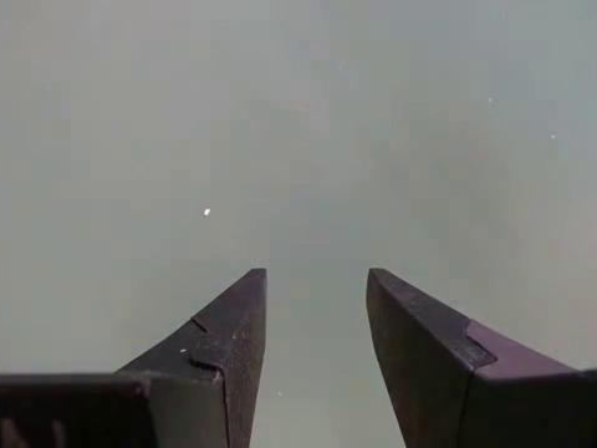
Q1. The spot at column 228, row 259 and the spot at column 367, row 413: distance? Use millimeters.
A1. 77

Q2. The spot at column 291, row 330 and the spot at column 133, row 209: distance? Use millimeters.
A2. 78

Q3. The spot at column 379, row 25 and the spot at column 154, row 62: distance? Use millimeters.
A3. 90

